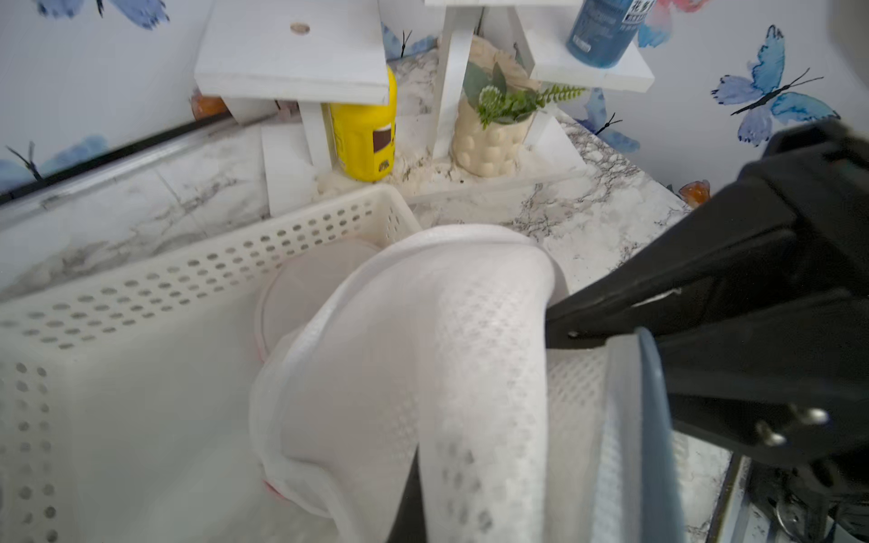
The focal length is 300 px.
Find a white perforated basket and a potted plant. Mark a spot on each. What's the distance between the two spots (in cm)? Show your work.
White perforated basket: at (131, 363), depth ~ 27.3 cm
Potted plant: at (496, 106), depth ~ 34.5 cm
Offset in the image plane ~ 42.5 cm
Depth offset = 34.5 - 27.3 = 7.2 cm
Distance = sqrt(offset in the image plane**2 + depth offset**2) = sqrt(42.5**2 + 7.2**2) = 43.1 cm
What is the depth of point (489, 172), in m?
0.433
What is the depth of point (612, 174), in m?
0.521
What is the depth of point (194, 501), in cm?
24.1
